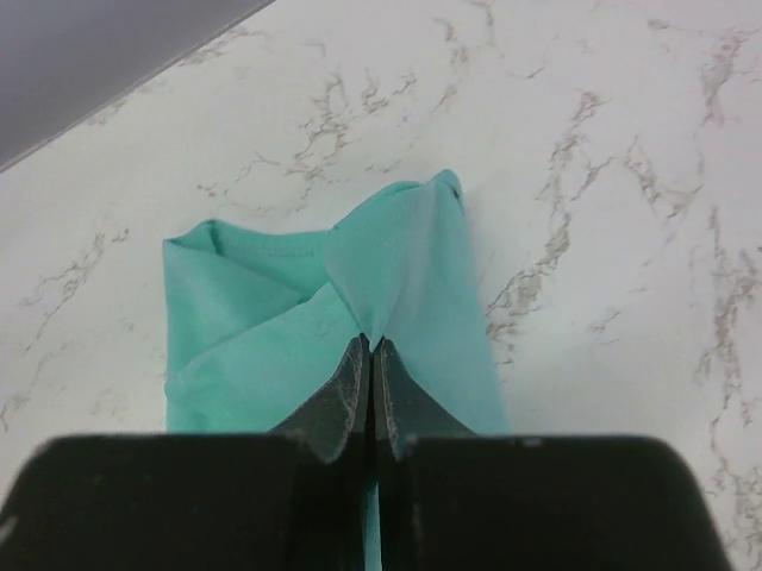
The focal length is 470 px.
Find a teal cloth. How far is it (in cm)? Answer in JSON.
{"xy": [266, 308], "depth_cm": 25.5}
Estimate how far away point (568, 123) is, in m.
0.28
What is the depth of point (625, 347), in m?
0.24
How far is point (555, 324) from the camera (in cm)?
25.0
